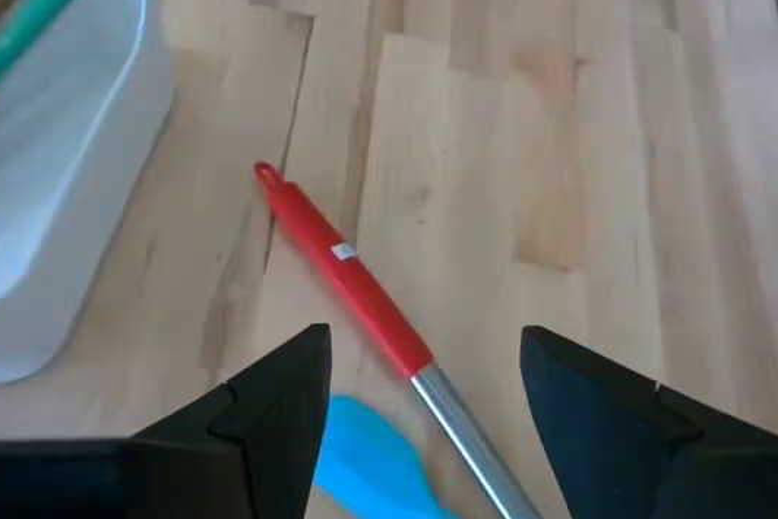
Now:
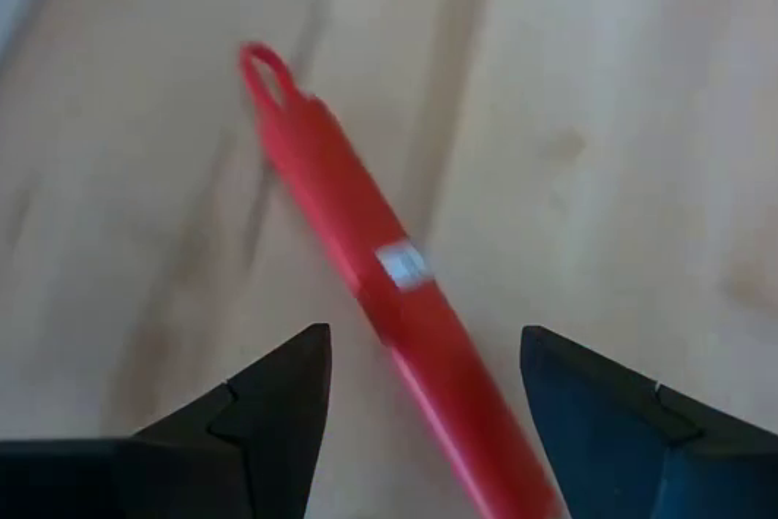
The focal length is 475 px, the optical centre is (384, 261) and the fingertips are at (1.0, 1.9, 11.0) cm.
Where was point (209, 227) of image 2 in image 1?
[243, 252]
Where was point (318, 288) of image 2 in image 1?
[305, 279]
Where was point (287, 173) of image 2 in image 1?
[282, 219]
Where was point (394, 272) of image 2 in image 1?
[340, 256]
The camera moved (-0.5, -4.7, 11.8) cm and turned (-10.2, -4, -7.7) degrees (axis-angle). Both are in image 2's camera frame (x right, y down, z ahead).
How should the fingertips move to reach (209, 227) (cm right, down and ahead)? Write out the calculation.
In image 1: (243, 252)
Lens distortion: small
With the camera's turn undone = (243, 252) rotated by (10.2, 4, 7.7) degrees = (284, 150)
Parallax in y = 150 - 227 = -77 px
Pixels from centre = 150 - 261 = -111 px
Depth = (focal length * move down - pixels from centre * move ahead) / parallax = (475 * (-4.7) - (-111) * 11.8) / (-77) = (-2232.5 - (-1309.8)) / (-77) = -922.7 / (-77) = 12.0 cm
Right of the camera = (x - centre x) * depth / focal length = (209 - 384) * 12.0 / 475 = -4.4 cm
Down from the camera = (y - centre y) * depth / focal length = (227 - 261) * 12.0 / 475 = -0.9 cm
From the fingertips = (right, down, depth) - fingertips = (-4.4, -0.9, 12.0) - (1.0, 1.9, 11.0) = (-5.4, -2.8, 1.0) cm
Between the fingers? no
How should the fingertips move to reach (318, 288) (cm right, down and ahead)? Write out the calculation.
In image 1: (305, 279)
Lens distortion: small
With the camera's turn undone = (305, 279) rotated by (10.2, 4, 7.7) degrees = (342, 186)
Parallax in y = 186 - 288 = -102 px
Pixels from centre = 186 - 261 = -75 px
Depth = (focal length * move down - pixels from centre * move ahead) / parallax = (475 * (-4.7) - (-75) * 11.8) / (-102) = (-2232.5 - (-885)) / (-102) = -1347.5 / (-102) = 13.2 cm
Right of the camera = (x - centre x) * depth / focal length = (318 - 384) * 13.2 / 475 = -1.8 cm
Down from the camera = (y - centre y) * depth / focal length = (288 - 261) * 13.2 / 475 = 0.8 cm
From the fingertips = (right, down, depth) - fingertips = (-1.8, 0.8, 13.2) - (1.0, 1.9, 11.0) = (-2.8, -1.1, 2.2) cm
Between the fingers? no
